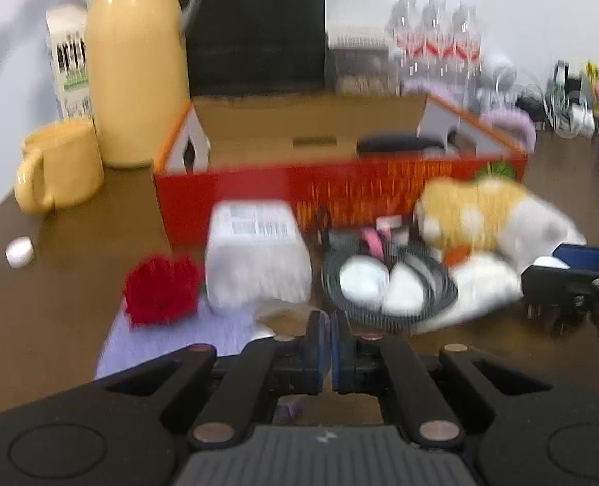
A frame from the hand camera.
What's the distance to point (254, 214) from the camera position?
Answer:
271 mm
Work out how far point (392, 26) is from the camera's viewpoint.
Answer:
619 mm
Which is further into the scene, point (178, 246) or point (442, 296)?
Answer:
Point (178, 246)
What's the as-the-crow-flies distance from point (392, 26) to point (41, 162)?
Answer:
616 mm
